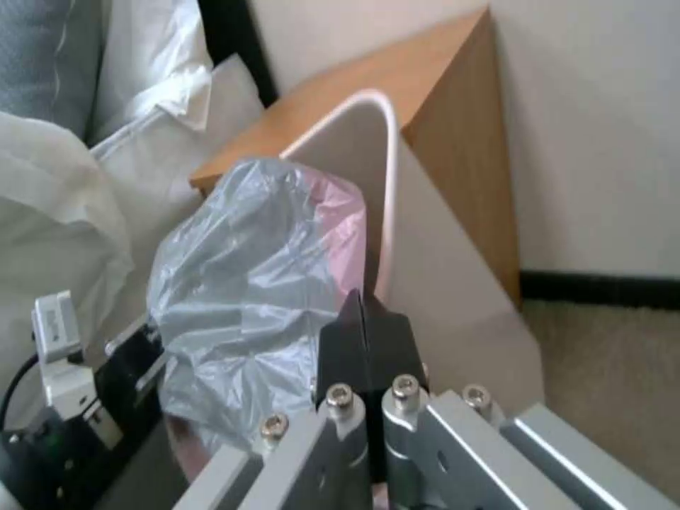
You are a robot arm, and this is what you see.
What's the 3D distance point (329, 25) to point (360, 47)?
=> 2.8 inches
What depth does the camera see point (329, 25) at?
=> 26.2 inches
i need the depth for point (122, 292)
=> 20.3 inches
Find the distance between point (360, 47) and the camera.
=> 25.7 inches
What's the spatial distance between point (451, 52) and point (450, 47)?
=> 0.8 inches
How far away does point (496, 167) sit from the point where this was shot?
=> 21.6 inches
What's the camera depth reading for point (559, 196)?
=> 23.5 inches
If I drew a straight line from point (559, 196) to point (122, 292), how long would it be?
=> 28.7 inches
